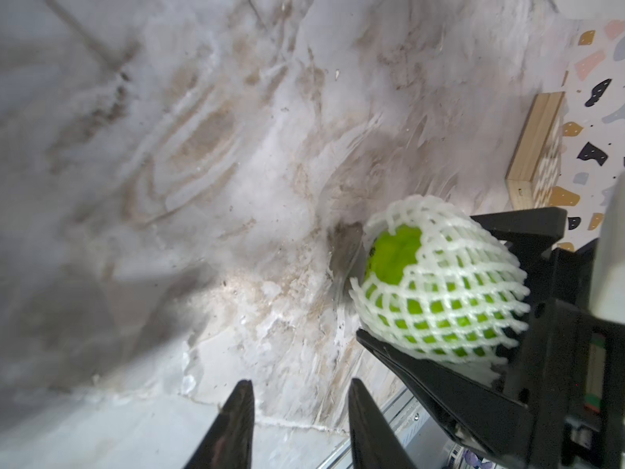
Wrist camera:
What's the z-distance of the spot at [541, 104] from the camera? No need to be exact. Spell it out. three hundred eighty-one millimetres
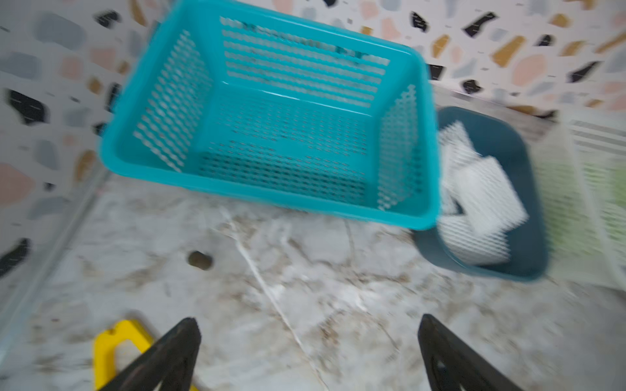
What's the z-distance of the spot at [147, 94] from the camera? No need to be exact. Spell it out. two hundred forty-four millimetres
